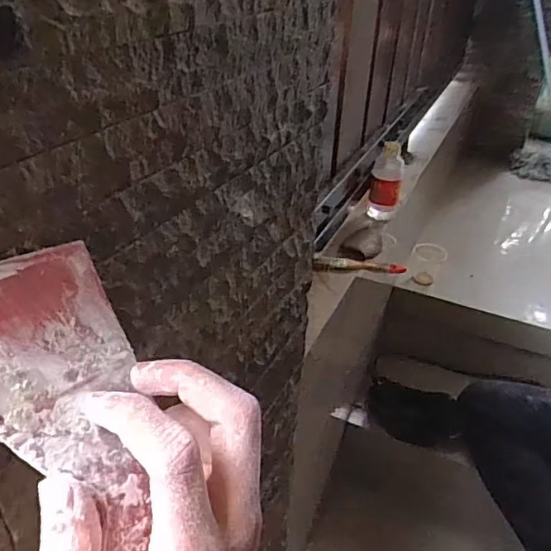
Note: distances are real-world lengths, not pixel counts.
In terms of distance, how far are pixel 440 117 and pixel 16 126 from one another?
1844mm

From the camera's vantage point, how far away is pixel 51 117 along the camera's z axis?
0.200 metres

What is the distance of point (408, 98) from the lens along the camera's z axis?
1.322 meters

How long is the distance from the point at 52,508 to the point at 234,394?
0.246ft

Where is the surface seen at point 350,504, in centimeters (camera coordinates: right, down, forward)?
(19.1, 58.3, 136.2)

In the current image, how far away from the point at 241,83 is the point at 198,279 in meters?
0.121

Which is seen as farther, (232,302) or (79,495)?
(232,302)

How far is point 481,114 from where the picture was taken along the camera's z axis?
1.974 metres

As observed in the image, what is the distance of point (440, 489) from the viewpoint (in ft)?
4.247

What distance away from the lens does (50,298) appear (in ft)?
0.683

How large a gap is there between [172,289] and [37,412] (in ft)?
0.424

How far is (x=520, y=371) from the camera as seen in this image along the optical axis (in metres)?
1.224

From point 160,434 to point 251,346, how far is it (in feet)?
0.858

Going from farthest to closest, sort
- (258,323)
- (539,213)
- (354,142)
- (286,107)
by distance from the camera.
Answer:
1. (539,213)
2. (354,142)
3. (258,323)
4. (286,107)

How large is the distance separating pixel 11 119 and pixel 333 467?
1.334 metres

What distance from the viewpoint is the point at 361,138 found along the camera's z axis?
3.455ft

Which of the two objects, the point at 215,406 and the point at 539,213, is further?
the point at 539,213

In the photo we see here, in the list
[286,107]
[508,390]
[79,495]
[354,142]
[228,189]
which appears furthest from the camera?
[508,390]

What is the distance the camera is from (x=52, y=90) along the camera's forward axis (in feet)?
0.648

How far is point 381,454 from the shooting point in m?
1.360

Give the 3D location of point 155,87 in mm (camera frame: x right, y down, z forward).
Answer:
(-55, -87, 247)

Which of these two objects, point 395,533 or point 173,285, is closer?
point 173,285

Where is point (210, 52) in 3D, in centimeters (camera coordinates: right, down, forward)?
(-3.4, -11.6, 27.8)
